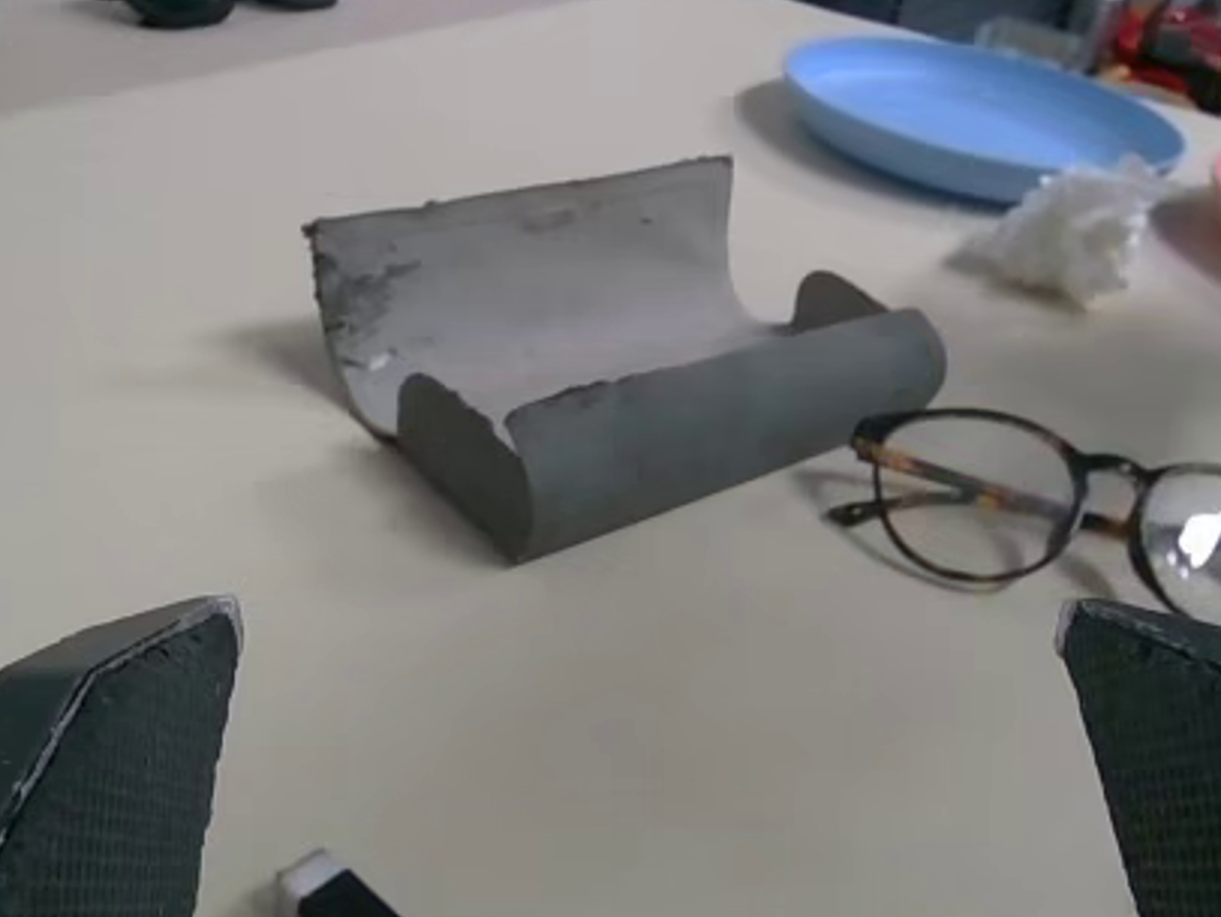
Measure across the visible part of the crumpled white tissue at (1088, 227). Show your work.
True size ≈ 4.7 cm
Opposite edges: (1022, 197), (1139, 251)
Size in the image = sqrt((1139 - 1022)^2 + (251 - 197)^2) = 129 px
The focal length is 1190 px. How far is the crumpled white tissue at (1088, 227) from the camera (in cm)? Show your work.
Depth = focal length * true size / size in the image = 1190 * 4.7 / 129 = 43.4 cm
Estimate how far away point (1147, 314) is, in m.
0.440
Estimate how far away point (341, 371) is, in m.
0.326
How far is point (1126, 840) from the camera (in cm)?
9.2
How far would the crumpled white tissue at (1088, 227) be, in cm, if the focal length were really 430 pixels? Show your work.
Depth = focal length * true size / size in the image = 430 * 4.7 / 129 = 15.7 cm
